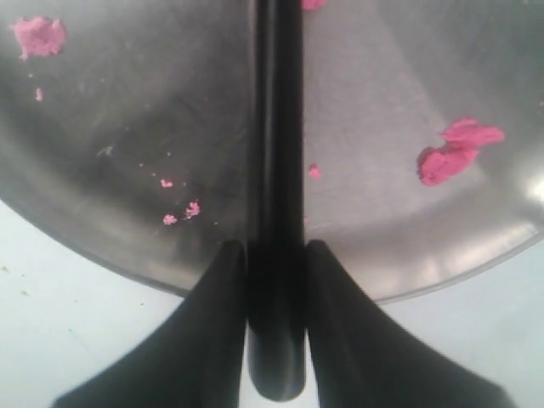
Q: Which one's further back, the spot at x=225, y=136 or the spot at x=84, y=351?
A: the spot at x=84, y=351
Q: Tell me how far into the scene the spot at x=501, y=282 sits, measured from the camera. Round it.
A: 0.18 metres
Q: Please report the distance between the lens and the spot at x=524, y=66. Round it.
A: 0.15 metres
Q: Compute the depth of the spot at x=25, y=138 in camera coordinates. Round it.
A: 0.13 metres
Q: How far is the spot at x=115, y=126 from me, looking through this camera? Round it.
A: 0.14 metres
